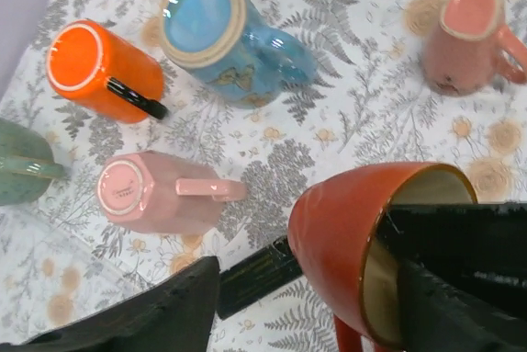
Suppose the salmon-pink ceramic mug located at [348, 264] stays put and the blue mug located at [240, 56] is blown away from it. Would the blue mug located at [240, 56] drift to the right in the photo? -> no
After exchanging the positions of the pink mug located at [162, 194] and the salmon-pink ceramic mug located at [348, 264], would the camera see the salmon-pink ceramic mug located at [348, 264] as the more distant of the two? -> yes
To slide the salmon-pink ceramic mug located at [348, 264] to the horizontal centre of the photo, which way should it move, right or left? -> left
